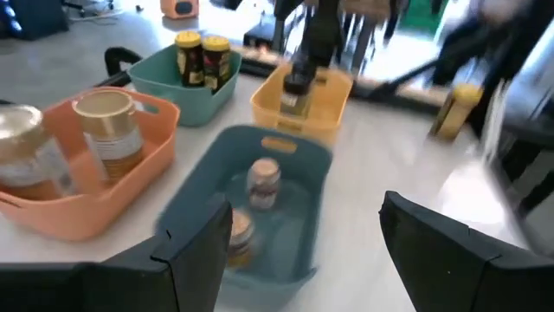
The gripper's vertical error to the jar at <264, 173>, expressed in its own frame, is 7.4 centimeters down.
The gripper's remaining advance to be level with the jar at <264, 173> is 20.8 centimeters.
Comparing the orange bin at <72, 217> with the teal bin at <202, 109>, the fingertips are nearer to the orange bin.
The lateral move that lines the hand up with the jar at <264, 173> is 2.9 centimeters left.
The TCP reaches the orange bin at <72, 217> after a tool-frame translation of 20.8 centimeters left, 8.8 centimeters down and 13.2 centimeters forward.
